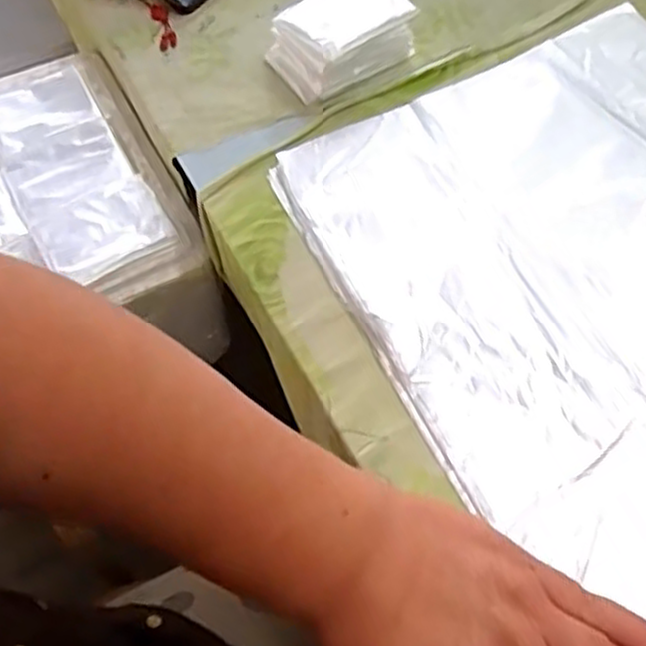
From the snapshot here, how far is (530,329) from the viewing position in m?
0.429

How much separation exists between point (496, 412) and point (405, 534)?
9.8cm

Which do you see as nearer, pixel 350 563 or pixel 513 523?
pixel 350 563

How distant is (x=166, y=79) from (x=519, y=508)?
0.391 metres

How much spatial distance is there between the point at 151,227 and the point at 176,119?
0.081 meters

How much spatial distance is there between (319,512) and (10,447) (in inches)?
4.93

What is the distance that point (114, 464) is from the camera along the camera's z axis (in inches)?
12.35

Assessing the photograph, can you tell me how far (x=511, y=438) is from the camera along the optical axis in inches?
15.77

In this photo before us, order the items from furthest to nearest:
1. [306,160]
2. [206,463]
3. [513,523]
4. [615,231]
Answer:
[306,160]
[615,231]
[513,523]
[206,463]

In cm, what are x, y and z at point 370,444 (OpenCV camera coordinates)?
(2.6, 6.2, 41.1)

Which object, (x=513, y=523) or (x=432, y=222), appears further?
(x=432, y=222)

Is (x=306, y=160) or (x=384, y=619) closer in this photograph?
(x=384, y=619)

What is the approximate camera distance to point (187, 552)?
326 millimetres

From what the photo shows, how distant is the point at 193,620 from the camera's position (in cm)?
45.6

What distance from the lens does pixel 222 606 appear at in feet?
1.535

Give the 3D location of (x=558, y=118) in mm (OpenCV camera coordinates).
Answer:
(162, -140, 497)

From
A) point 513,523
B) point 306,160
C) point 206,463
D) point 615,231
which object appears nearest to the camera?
point 206,463

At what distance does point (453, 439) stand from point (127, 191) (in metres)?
0.306

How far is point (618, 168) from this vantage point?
1.542ft

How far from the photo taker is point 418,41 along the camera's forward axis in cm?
54.9

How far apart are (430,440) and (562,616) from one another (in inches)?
4.13

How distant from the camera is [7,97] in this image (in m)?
0.608

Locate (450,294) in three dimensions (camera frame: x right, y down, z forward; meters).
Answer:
(0.075, -0.018, 0.439)
